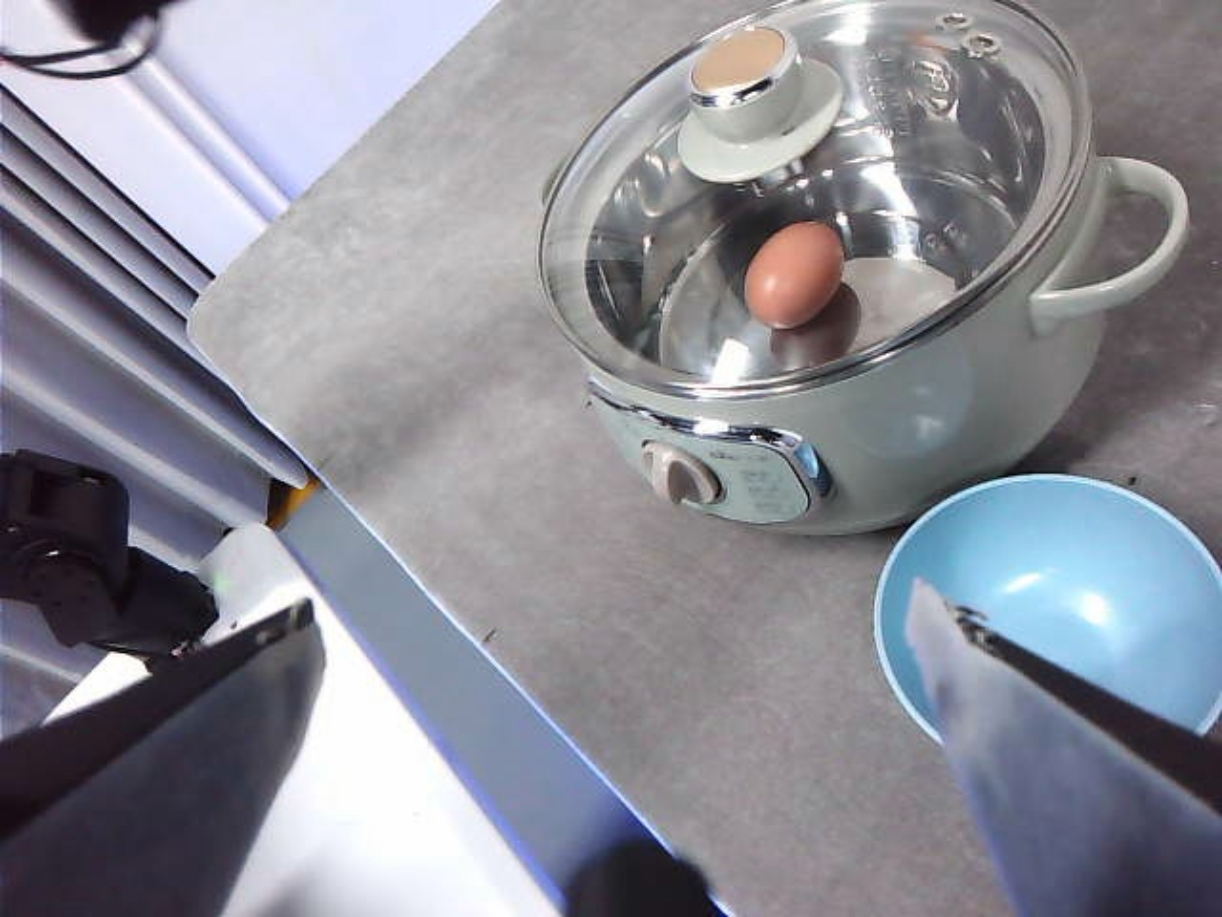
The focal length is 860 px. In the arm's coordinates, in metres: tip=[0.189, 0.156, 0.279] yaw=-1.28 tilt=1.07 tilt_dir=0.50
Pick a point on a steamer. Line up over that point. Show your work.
Steamer: pixel (955, 430)
Spot straight below the gripper: below the picture
Gap right in the picture: about 0.073 m
Gap up in the picture: about 0.159 m
Picture right, in the arm's axes = (cos(yaw), sin(yaw)) = (cos(-1.28), sin(-1.28)) = (0.287, -0.958)
Picture up, in the arm's axes = (-sin(yaw), cos(yaw)) = (0.958, 0.287)
Move = gap right * picture right + gap up * picture up = 0.073 * (0.287, -0.958) + 0.159 * (0.958, 0.287) = (0.173, -0.024) m
Target = tip + move = (0.189, 0.156) + (0.173, -0.024) = (0.362, 0.132) m
Distance to move = sqrt(0.173^2 + (-0.024)^2) = 0.175 m
Lined up before the move (within 0.02 m)? 0.175 >= 0.02, so no
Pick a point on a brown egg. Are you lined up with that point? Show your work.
Brown egg: pixel (793, 274)
Spot straight below the gripper: below the picture
Gap right in the picture: about 0.021 m
Gap up in the picture: about 0.263 m
Picture right, in the arm's axes = (cos(yaw), sin(yaw)) = (cos(-1.28), sin(-1.28)) = (0.287, -0.958)
Picture up, in the arm's axes = (-sin(yaw), cos(yaw)) = (0.958, 0.287)
Move = gap right * picture right + gap up * picture up = 0.021 * (0.287, -0.958) + 0.263 * (0.958, 0.287) = (0.258, 0.055) m
Target = tip + move = (0.189, 0.156) + (0.258, 0.055) = (0.447, 0.211) m
Distance to move = sqrt(0.258^2 + 0.055^2) = 0.264 m
Lined up (within 0.02 m)? 0.264 >= 0.02, so no
